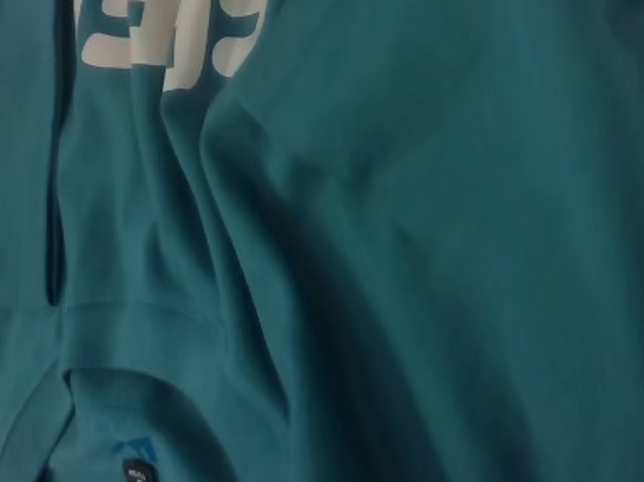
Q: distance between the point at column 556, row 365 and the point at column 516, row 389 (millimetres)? About 12 mm.
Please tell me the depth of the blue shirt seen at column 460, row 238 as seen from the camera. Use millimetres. 242 mm, roughly.
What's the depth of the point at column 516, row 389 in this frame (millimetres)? It's about 225 mm away.
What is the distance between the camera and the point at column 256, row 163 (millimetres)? Around 302 mm.
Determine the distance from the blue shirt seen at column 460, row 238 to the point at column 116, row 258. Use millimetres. Just about 157 mm.
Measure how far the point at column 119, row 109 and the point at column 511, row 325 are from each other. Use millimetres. Somewhere around 197 mm.
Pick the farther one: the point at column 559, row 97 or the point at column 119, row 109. The point at column 119, row 109, it's more distant.
